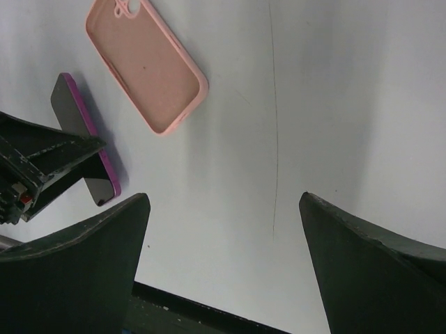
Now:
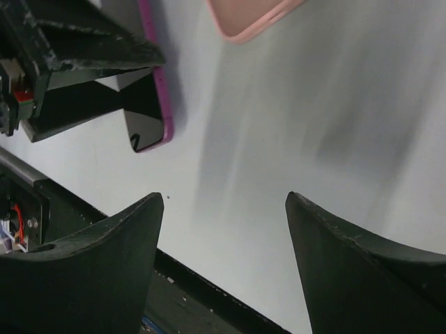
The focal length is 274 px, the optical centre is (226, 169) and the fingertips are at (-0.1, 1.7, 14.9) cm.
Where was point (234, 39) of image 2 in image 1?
[162, 135]
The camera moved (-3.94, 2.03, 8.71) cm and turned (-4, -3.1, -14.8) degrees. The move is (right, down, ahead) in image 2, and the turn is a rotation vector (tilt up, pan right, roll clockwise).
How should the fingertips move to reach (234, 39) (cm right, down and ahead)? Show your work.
Same point in image 1: (162, 135)
Lens distortion: small
Corrected for the turn = (162, 135) rotated by (4, 3.1, 14.8) degrees = (190, 103)
Parallax in y = 103 - 39 = 64 px
Pixels from centre = 103 - 169 = -66 px
Depth = (focal length * move down - pixels from centre * move ahead) / parallax = (274 * 2.03 - (-66) * 8.71) / 64 = (556.22 - (-574.86)) / 64 = 1131.08 / 64 = 17.7 cm
Right of the camera = (x - centre x) * depth / focal length = (234 - 226) * 17.7 / 274 = 0.5 cm
Down from the camera = (y - centre y) * depth / focal length = (39 - 169) * 17.7 / 274 = -8.4 cm
Offset = (right, down, depth) - fingertips = (0.5, -8.4, 17.7) - (-0.1, 1.7, 14.9) = (0.6, -10.1, 2.8) cm
Between the fingers? no
